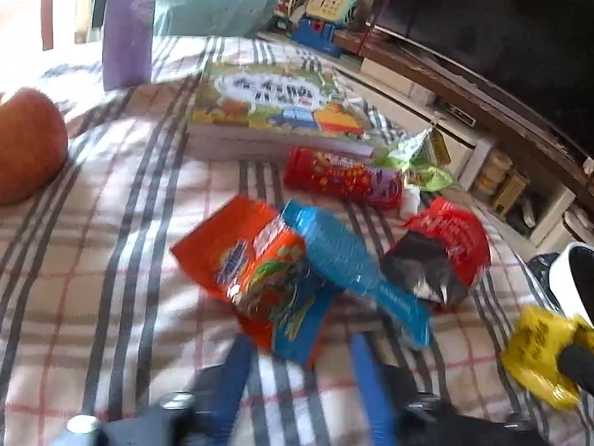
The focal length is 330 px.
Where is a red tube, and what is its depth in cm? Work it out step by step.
Location: (342, 179)
Endpoints: (285, 165), (402, 192)
Span in pixels = sqrt((402 - 285)^2 + (192 - 165)^2) = 120 px
Physical span ≈ 9.1 cm
Distance = focal length * physical span / span in pixels = 330 * 9.1 / 120 = 25.0 cm
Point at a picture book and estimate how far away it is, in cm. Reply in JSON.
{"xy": [278, 110], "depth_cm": 27.8}
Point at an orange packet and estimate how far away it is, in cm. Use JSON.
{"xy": [252, 269], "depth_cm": 13.9}
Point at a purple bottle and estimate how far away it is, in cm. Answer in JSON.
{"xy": [129, 14], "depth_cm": 23.9}
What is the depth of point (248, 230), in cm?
14.3
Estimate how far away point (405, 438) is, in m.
0.07
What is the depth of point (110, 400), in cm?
12.0
